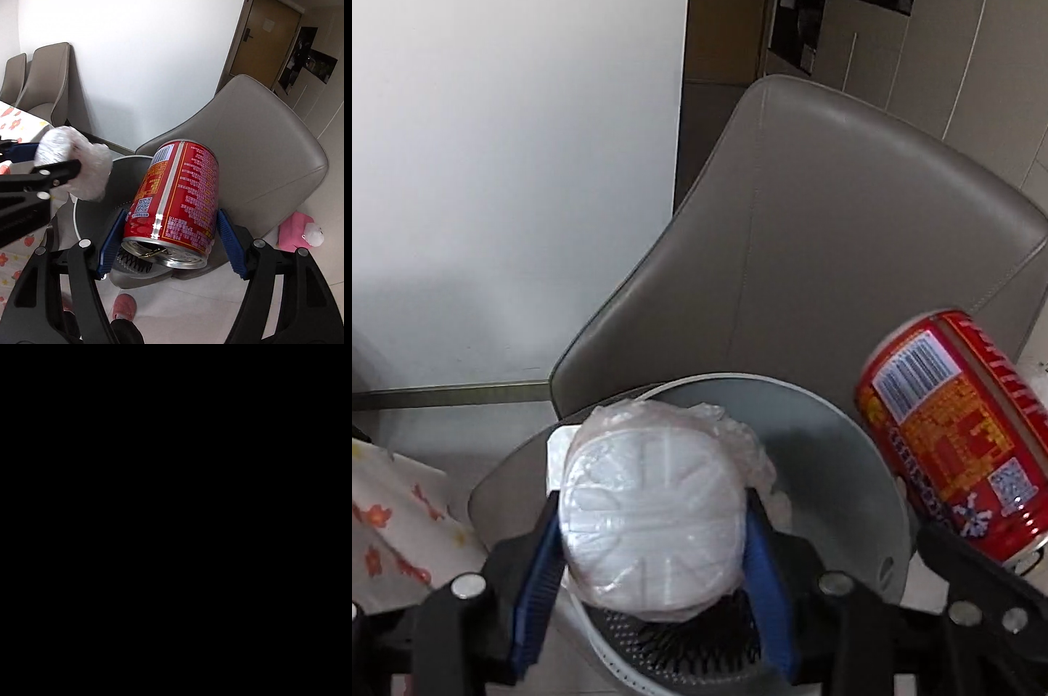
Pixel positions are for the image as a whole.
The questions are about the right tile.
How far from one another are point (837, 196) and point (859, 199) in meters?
0.02

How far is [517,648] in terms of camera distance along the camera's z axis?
56 millimetres

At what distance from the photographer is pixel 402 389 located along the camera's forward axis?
1.00m

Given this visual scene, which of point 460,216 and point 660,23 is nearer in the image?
point 660,23

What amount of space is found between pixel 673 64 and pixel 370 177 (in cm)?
54.1

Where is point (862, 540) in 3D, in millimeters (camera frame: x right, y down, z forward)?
(125, 139, 295)

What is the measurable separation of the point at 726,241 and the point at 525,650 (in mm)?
495

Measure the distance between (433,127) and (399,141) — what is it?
0.07m

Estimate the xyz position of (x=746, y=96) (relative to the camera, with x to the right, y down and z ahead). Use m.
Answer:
(0.058, -0.282, 0.440)

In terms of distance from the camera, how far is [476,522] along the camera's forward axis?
1.595ft

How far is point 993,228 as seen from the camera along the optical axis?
347mm

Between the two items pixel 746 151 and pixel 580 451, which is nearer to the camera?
pixel 580 451

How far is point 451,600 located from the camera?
0.194ft

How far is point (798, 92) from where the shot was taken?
0.41 meters

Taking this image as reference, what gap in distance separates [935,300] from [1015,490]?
35.5 centimetres

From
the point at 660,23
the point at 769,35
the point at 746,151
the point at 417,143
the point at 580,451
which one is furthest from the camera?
the point at 769,35

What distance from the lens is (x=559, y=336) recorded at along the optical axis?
3.228 feet

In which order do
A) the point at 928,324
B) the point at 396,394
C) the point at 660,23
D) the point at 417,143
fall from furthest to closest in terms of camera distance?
the point at 396,394 > the point at 417,143 > the point at 660,23 > the point at 928,324

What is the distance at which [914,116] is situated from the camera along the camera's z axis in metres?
1.55

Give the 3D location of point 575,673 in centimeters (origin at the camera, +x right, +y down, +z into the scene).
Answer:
(-24.4, 67.2, 71.3)

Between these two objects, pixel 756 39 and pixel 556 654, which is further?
pixel 756 39

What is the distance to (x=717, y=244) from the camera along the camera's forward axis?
52.1 cm

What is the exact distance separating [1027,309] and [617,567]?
16.89 inches
